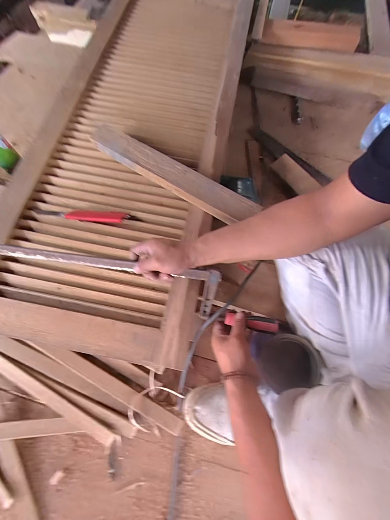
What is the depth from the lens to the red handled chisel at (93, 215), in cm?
50.0
